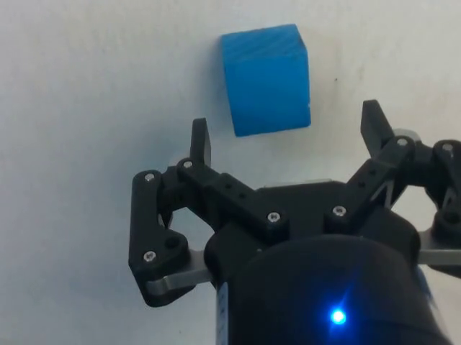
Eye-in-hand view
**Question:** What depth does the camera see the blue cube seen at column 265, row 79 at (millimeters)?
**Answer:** Depth: 256 millimeters.

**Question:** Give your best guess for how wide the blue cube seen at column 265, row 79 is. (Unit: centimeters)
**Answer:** 4.8 centimeters or so.

